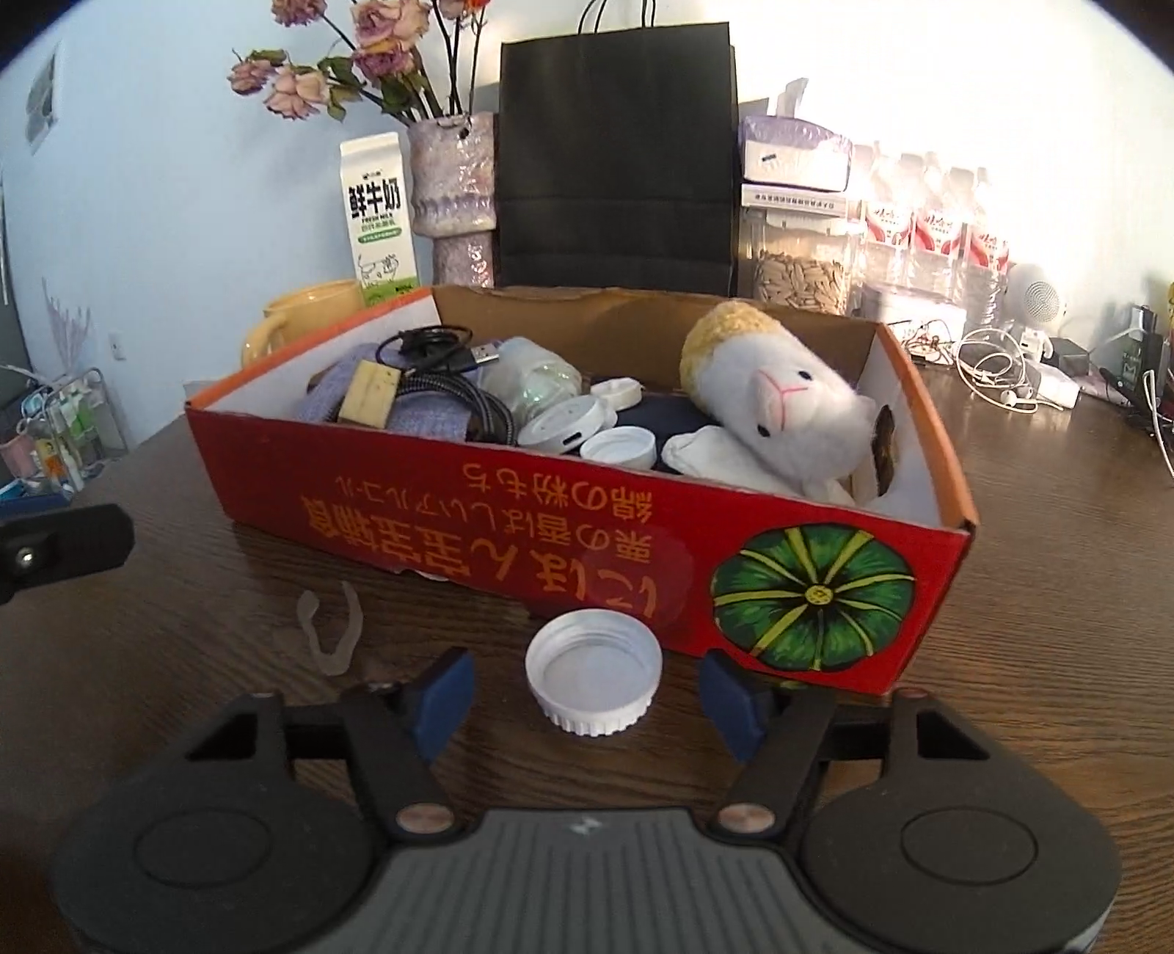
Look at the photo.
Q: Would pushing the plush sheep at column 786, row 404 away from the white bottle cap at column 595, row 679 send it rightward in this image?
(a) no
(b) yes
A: (b) yes
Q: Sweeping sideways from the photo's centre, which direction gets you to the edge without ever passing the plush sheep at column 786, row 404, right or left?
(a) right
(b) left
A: (b) left
